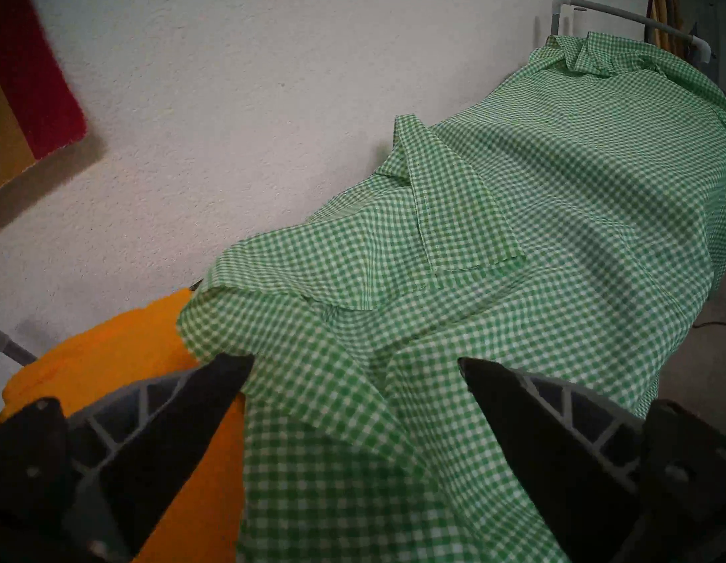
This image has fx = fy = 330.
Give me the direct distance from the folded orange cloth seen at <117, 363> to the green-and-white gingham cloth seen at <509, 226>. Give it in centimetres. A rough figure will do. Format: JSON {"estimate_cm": 28}
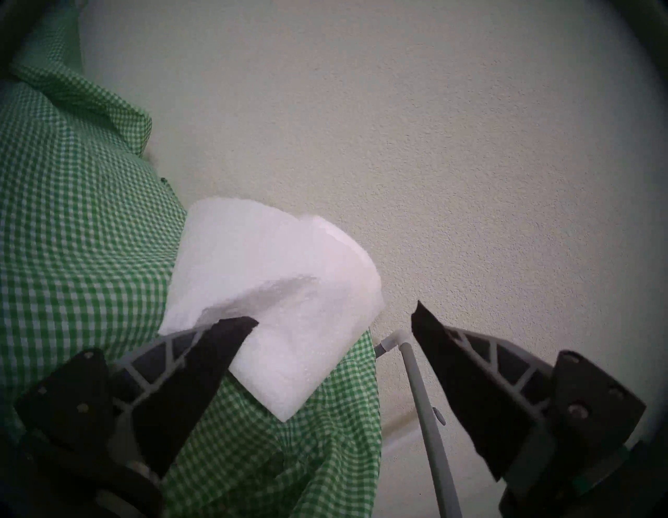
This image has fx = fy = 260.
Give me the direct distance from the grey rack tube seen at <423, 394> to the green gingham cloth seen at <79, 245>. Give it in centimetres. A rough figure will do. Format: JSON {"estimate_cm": 27}
